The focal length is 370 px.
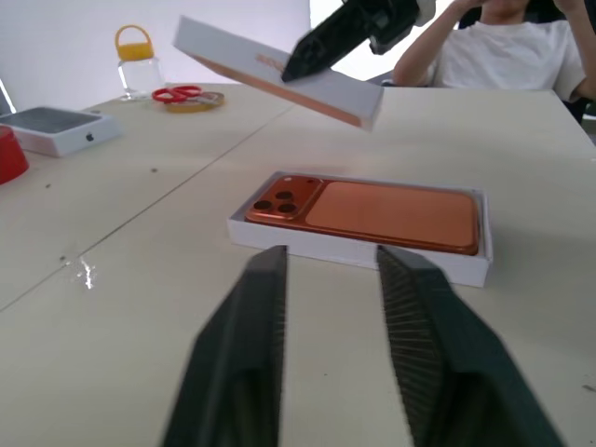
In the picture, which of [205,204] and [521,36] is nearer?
[205,204]

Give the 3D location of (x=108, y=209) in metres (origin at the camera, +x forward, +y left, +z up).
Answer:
(0.341, 0.176, 0.017)

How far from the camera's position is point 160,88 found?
2.242ft

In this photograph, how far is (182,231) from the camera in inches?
11.78

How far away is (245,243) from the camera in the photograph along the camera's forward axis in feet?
0.912

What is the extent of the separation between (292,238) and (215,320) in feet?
0.618

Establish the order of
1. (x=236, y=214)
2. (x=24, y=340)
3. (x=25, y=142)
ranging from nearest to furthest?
(x=24, y=340) → (x=236, y=214) → (x=25, y=142)

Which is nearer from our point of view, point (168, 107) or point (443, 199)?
point (443, 199)

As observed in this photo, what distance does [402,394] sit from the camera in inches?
3.23

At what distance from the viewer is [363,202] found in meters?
0.281

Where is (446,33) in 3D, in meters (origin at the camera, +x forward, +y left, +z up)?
(0.848, -0.347, 0.453)

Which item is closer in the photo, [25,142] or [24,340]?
[24,340]

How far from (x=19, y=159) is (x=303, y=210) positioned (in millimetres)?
378

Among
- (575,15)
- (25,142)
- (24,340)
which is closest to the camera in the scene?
(24,340)

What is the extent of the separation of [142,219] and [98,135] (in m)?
0.274

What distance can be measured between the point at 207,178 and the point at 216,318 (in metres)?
0.326

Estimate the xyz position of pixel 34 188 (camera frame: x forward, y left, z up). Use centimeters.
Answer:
(39.6, 28.5, 4.3)

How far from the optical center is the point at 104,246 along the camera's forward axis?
0.288 meters

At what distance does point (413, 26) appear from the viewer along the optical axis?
0.261 meters

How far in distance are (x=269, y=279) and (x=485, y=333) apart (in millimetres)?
43

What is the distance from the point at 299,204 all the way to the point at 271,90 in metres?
0.099

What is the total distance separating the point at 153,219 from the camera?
0.318 meters

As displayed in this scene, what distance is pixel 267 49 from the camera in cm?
27.6
